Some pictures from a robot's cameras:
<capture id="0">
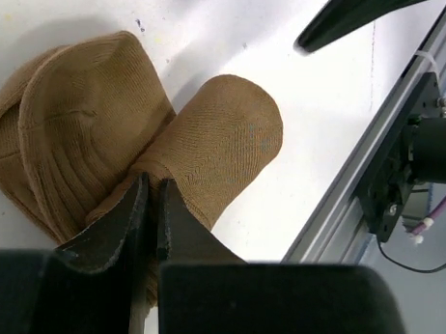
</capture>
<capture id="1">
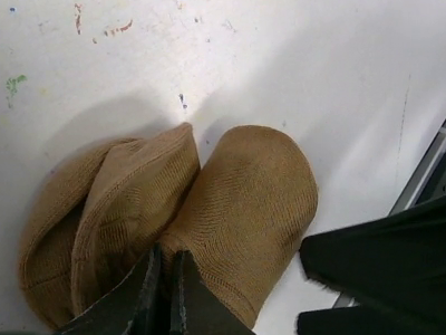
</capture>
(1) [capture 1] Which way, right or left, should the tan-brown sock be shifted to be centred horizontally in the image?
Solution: right
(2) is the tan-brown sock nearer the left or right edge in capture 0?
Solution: left
